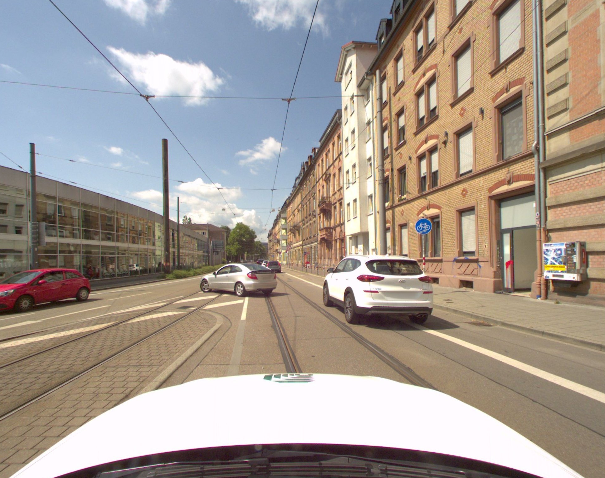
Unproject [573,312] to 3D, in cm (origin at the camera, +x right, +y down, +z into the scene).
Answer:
(635, 174, 750)

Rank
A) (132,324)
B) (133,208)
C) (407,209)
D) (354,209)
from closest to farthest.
(132,324) → (407,209) → (354,209) → (133,208)

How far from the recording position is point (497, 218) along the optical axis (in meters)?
11.7

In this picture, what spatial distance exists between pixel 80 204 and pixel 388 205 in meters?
22.4

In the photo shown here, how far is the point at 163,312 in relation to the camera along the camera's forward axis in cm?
883

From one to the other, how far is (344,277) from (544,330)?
4.14m

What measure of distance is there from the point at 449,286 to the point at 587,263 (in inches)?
221

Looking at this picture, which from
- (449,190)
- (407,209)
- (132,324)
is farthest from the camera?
(407,209)

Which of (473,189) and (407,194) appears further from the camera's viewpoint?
(407,194)

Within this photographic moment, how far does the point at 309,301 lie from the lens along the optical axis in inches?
441

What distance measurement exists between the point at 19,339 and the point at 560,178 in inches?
554

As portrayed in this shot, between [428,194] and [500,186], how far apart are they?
14.5 feet

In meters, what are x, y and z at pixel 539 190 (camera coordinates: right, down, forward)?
(7.08, -1.40, 9.74)

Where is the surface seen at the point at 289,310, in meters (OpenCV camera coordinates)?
(-0.42, 2.13, 8.98)

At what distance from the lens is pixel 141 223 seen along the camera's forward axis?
31029 millimetres

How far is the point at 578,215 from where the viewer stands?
872 centimetres

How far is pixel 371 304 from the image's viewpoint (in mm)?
6380

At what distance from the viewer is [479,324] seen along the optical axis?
293 inches

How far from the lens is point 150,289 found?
16902mm

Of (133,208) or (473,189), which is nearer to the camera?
(473,189)

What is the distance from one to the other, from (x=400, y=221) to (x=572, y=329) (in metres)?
12.8

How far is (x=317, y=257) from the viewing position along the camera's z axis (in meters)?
41.9
